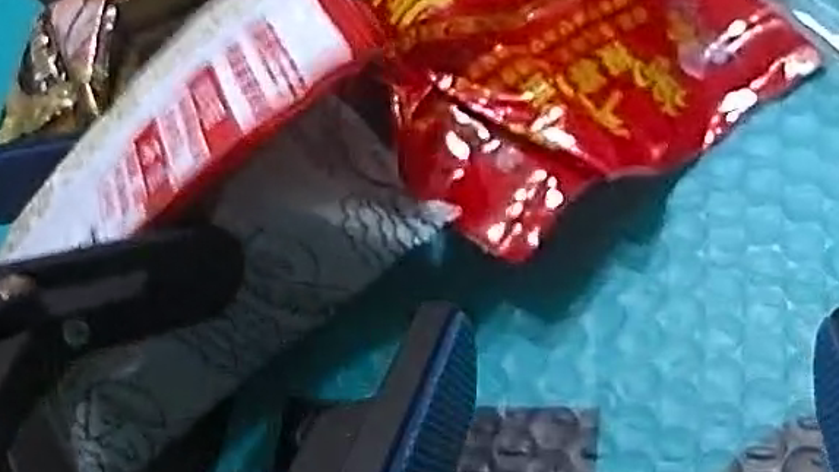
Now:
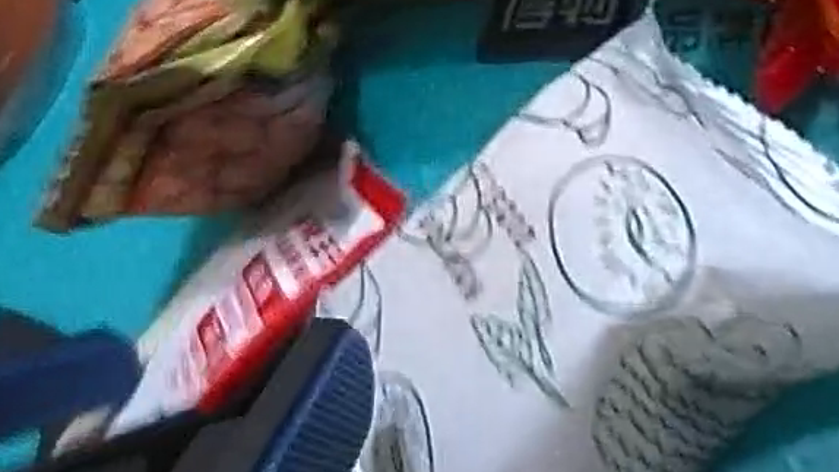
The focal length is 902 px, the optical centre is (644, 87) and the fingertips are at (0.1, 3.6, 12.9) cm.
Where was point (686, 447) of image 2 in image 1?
[251, 342]
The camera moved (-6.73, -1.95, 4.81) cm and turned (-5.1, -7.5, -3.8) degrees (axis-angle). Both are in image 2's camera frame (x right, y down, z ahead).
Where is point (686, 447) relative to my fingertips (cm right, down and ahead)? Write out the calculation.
In image 1: (251, 342)
Lens distortion: too large to triangulate
Estimated depth ~ 12.6 cm
Right of the camera ~ 0.6 cm
Down from the camera ~ 5.3 cm
Offset = (right, down, depth) - fingertips = (0.6, 5.3, 12.6) - (0.1, 3.6, 12.9) = (0.5, 1.7, -0.3) cm
Between the fingers? maybe
